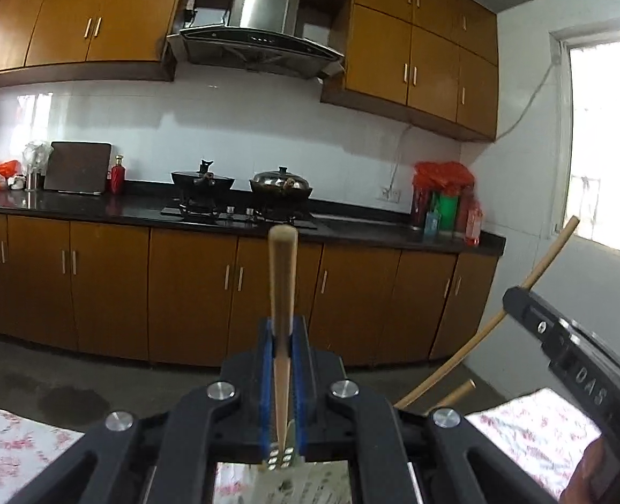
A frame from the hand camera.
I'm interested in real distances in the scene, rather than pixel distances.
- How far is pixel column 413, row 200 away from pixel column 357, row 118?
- 640 mm.
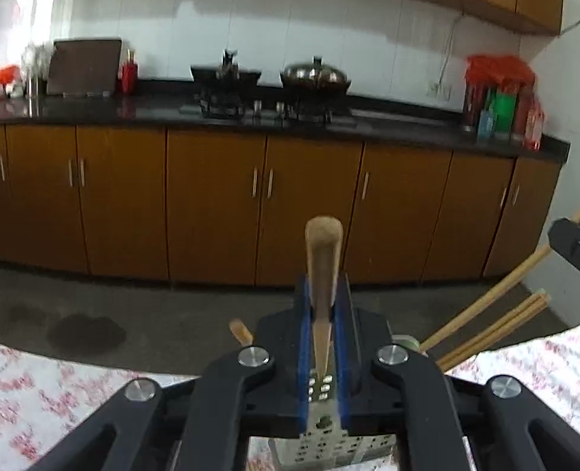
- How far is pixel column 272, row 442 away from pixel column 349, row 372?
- 331 mm.
